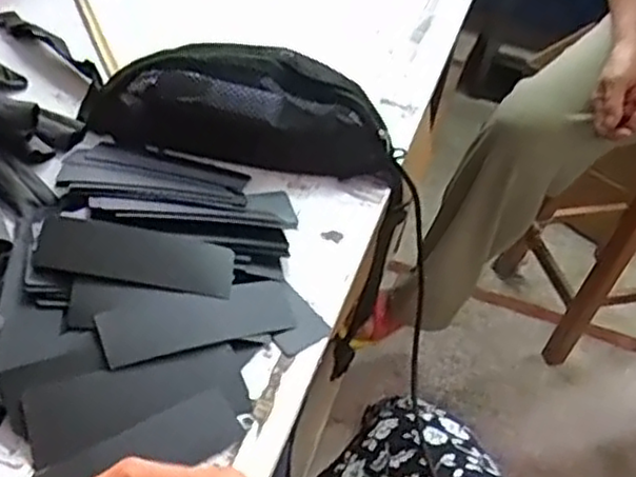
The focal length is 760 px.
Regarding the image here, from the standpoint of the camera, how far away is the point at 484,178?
1.158 m

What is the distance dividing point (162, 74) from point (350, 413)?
99.4 centimetres

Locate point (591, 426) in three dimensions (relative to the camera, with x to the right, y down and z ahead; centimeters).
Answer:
(52.5, 36.4, 148.2)

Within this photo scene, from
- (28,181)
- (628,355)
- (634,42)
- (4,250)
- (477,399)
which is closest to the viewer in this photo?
(4,250)

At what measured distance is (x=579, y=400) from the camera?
1.521 m

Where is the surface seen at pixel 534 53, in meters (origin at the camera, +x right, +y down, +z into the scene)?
(0.549, -0.471, 1.982)

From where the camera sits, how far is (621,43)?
3.407ft

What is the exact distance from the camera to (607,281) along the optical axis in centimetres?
160.3

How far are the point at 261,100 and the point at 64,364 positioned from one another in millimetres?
309

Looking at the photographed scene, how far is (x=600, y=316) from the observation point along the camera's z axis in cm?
166.0

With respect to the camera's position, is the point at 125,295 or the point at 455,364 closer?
the point at 125,295

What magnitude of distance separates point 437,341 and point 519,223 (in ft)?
1.345

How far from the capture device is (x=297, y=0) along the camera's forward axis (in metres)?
0.962

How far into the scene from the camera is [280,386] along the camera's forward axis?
54.9 centimetres

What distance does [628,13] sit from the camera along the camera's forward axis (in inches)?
41.55

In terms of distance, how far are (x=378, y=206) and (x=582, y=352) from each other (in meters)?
1.061

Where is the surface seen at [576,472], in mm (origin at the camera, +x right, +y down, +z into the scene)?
(455, 413, 1353)

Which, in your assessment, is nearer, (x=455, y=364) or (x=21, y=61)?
(x=21, y=61)

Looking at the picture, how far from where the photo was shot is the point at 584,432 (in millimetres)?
1470

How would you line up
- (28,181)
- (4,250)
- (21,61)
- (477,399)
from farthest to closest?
(477,399), (21,61), (28,181), (4,250)

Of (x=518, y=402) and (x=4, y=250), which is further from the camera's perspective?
(x=518, y=402)

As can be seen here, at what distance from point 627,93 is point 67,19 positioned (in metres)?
0.716

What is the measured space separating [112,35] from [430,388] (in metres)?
0.896
